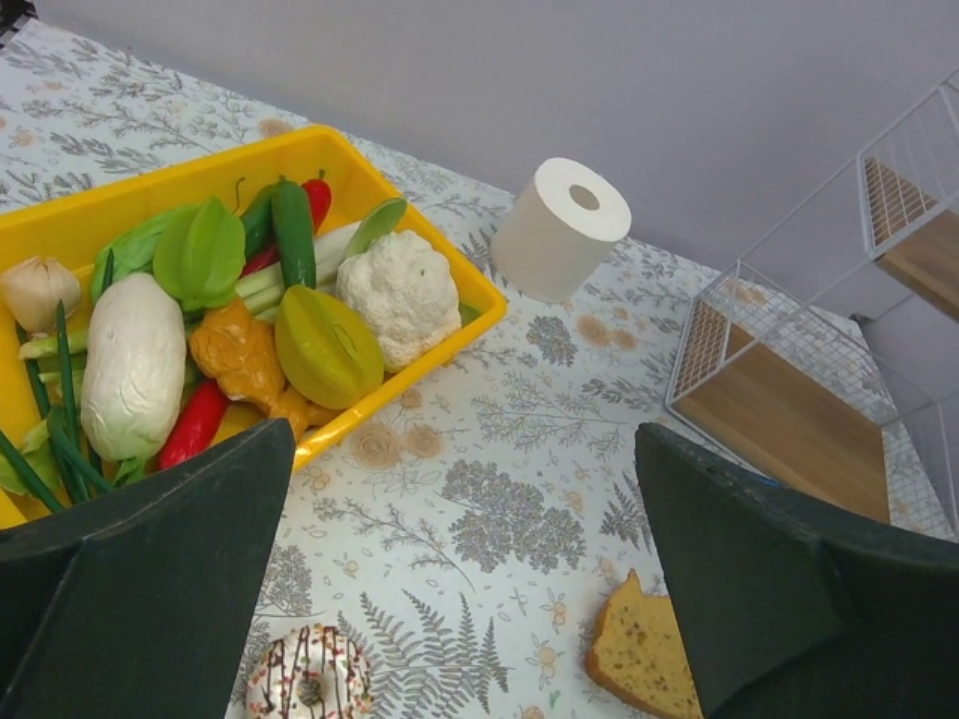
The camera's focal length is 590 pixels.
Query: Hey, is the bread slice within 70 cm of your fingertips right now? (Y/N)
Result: Y
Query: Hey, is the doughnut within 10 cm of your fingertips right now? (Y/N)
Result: N
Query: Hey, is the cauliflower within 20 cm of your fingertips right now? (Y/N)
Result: N
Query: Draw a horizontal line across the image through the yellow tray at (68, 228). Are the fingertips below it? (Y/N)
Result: Y
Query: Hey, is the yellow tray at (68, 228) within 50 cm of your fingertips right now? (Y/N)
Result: Y
